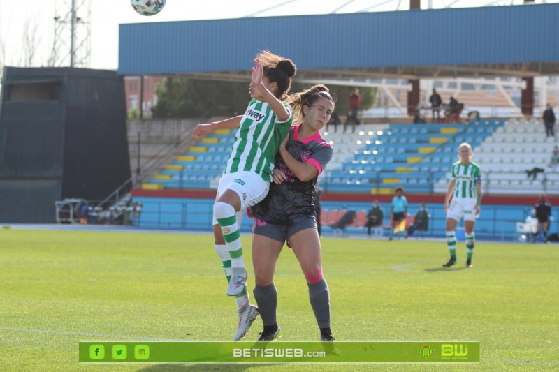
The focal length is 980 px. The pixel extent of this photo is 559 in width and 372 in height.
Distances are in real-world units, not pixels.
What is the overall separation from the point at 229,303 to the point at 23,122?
35.2m

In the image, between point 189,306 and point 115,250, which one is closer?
point 189,306

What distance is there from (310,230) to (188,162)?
37331 millimetres

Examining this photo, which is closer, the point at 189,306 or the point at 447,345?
the point at 447,345

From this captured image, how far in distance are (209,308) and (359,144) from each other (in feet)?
105

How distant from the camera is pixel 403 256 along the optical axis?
21.2 metres

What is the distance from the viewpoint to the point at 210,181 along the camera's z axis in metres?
40.6

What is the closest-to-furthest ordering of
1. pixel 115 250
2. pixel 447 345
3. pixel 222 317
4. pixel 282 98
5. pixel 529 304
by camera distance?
1. pixel 447 345
2. pixel 282 98
3. pixel 222 317
4. pixel 529 304
5. pixel 115 250

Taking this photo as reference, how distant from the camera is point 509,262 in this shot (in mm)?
19844

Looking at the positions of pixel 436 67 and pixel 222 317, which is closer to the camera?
pixel 222 317

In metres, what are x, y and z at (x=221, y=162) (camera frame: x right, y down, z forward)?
(-2.52, -1.00, 42.19)

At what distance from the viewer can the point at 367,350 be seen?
648 cm

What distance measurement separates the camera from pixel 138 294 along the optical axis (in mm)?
11266

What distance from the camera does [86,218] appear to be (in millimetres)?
40781

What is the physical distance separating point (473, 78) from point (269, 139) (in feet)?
138

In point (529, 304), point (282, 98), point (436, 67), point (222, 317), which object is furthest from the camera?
point (436, 67)

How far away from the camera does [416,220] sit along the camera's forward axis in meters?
32.2

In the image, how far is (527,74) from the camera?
142 feet

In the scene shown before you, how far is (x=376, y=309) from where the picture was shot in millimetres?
10266

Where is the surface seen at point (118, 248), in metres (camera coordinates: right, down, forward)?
(-3.58, 1.40, 21.66)

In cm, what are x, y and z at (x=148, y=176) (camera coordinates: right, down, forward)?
(-598, -41, 4450)

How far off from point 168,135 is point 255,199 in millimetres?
41028

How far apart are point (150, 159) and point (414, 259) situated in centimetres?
2694
